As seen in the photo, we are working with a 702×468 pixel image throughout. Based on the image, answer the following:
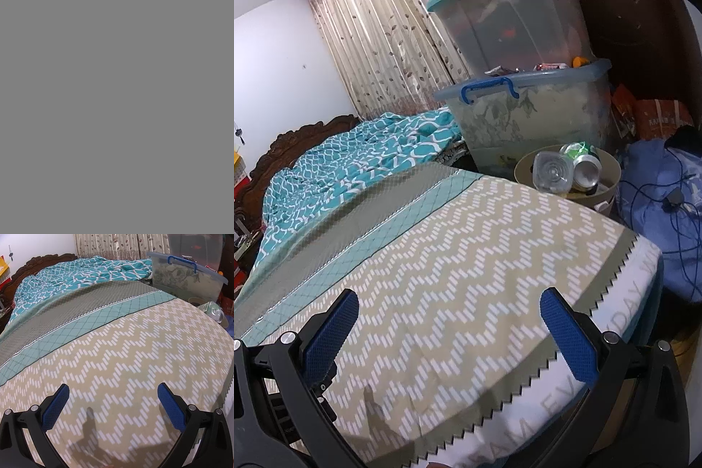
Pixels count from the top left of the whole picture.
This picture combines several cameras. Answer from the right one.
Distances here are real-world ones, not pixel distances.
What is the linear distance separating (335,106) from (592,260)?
2.746 metres

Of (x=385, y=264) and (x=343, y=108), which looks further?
(x=343, y=108)

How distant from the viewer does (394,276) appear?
0.292 meters

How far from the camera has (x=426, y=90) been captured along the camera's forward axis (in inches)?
54.82

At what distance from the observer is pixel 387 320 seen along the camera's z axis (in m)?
0.233

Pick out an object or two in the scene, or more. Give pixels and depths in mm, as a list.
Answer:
- can [588, 173]: 338 mm
- bottle [553, 174]: 303 mm
- bin [607, 195]: 314 mm

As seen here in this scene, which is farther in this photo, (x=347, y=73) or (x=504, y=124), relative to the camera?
(x=347, y=73)

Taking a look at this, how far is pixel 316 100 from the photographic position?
5.529 ft

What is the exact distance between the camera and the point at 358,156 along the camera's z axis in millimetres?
1262

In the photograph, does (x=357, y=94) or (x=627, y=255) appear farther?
(x=357, y=94)

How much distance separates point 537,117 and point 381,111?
1967 mm

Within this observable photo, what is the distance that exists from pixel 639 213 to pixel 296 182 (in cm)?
222.3

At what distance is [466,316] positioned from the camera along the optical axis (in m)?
0.214

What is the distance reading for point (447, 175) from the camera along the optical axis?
49.6 centimetres

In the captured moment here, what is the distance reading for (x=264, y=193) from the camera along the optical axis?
149.8cm

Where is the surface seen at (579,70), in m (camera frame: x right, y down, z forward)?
(0.228, -0.314, 0.305)

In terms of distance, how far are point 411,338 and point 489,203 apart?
0.761ft

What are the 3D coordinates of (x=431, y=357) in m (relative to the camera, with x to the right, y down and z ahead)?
(-0.032, 0.118, 0.187)
